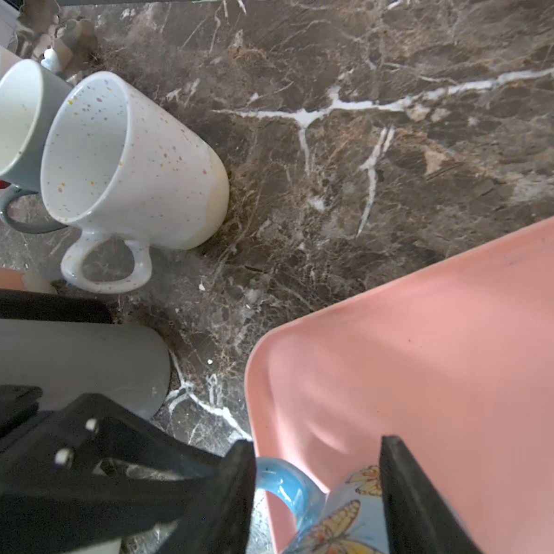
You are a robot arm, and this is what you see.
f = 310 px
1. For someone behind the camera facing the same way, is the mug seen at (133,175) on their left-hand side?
Yes.
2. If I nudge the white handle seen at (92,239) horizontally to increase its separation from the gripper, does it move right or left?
Left.
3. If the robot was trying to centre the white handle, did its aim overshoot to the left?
No.
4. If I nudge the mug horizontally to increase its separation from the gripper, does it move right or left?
Left.
